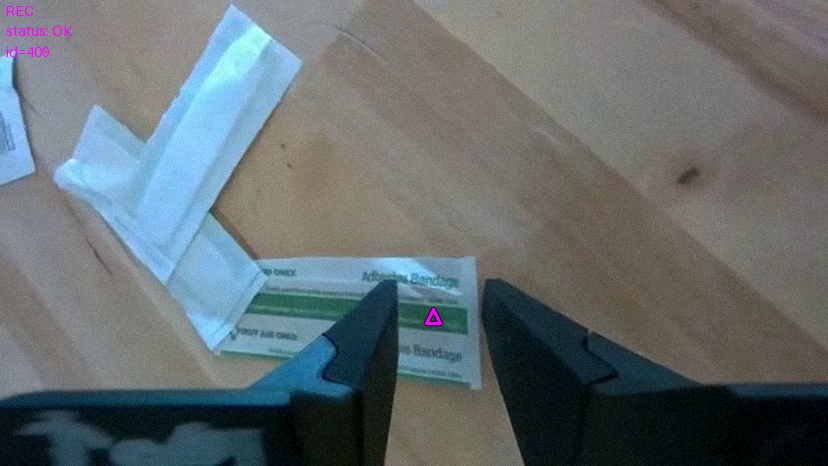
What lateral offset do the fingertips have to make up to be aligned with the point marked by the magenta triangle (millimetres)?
left 5 mm
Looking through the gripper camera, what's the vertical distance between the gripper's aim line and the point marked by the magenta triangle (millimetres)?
down 6 mm
